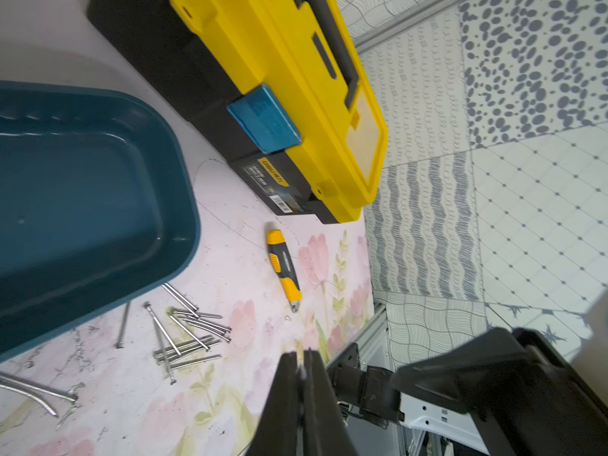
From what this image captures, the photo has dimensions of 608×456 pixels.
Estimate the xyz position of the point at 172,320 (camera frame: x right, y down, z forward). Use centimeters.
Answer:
(-16.0, 10.5, 30.9)

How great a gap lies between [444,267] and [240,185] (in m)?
0.588

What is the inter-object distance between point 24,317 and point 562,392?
1.214 ft

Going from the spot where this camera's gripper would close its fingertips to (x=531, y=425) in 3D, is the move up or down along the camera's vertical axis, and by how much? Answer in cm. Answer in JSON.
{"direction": "down", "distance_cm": 6.1}

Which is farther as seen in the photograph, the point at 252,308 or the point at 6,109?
the point at 252,308

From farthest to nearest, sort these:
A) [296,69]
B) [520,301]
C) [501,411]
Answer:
[520,301]
[296,69]
[501,411]

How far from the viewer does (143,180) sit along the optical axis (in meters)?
0.283

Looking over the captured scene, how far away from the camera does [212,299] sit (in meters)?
0.352

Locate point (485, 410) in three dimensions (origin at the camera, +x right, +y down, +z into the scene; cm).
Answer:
(12.4, 11.7, 18.1)

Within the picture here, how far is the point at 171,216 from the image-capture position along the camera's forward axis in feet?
0.944

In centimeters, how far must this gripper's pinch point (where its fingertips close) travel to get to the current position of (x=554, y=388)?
15.1

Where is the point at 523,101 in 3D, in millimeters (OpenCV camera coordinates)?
(472, -255, 556)

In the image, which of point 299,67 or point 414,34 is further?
point 414,34

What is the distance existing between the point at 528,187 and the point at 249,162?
1.999ft

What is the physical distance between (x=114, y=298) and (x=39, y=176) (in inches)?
4.86

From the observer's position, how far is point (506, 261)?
2.014 ft

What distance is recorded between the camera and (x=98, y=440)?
0.819 ft

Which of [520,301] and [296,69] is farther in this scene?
[520,301]

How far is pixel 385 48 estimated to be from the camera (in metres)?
0.715

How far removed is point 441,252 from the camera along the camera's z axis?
2.291 feet

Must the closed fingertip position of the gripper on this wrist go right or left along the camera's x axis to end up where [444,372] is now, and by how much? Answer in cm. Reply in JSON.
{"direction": "right", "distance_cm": 8.7}

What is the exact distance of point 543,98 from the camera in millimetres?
537

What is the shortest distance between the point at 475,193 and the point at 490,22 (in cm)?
35.6

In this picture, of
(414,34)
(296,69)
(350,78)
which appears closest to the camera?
(296,69)

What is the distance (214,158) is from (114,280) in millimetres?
191

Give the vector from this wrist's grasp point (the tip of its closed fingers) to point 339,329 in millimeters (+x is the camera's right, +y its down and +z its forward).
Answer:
(83, 172, 507)

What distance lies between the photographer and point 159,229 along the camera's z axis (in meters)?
0.294
